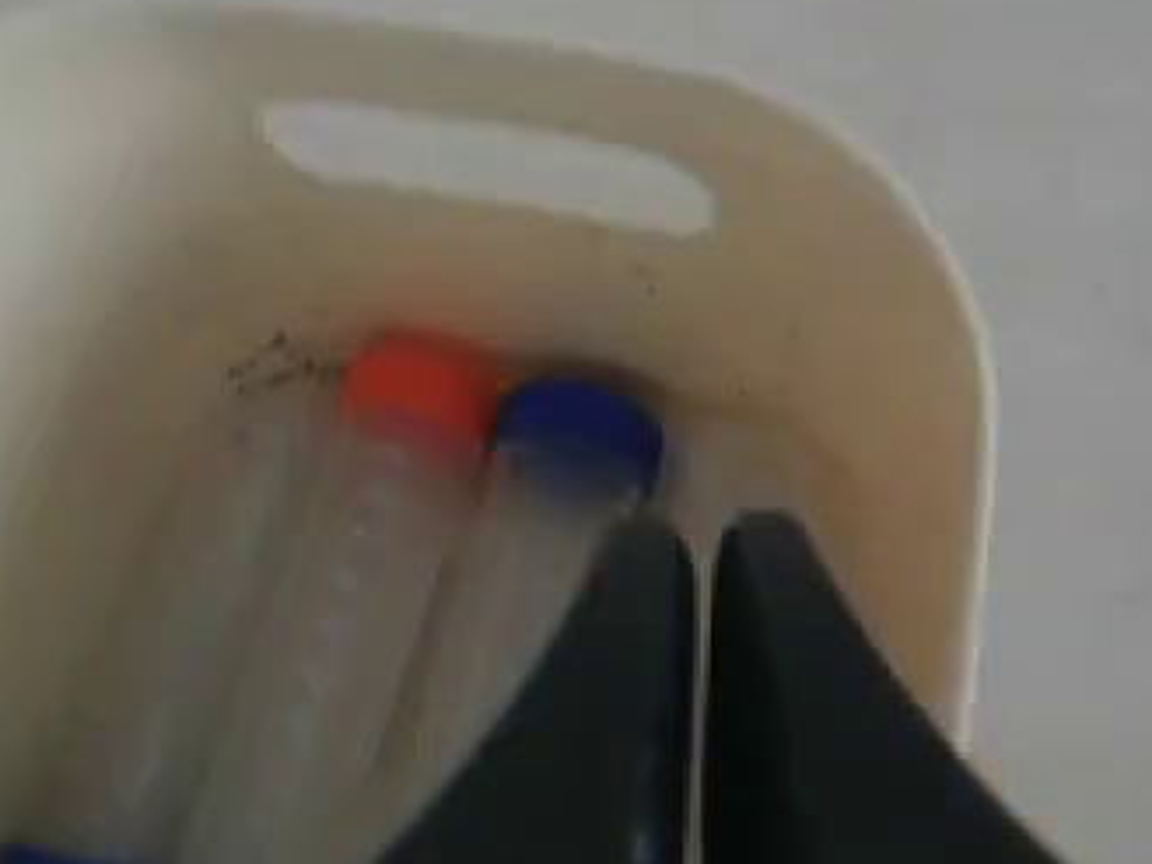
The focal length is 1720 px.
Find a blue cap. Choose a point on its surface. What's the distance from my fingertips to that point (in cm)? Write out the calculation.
Where the fingertips would meet: at (708, 642), depth ≈ 12.0 cm
Blue cap: at (572, 432), depth ≈ 34.4 cm
Forward = object depth - fingertip depth = 34.4 - 12.0 = 22.4 cm
Right of the fingertips ≈ -2.8 cm
Down from the fingertips ≈ 1.8 cm
Total distance = √(forward² + right² + down²) = √(22.4² + (-2.8)² + 1.8²) = 22.6 cm
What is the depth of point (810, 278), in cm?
28.2
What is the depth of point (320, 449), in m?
0.380
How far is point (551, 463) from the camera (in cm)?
35.7
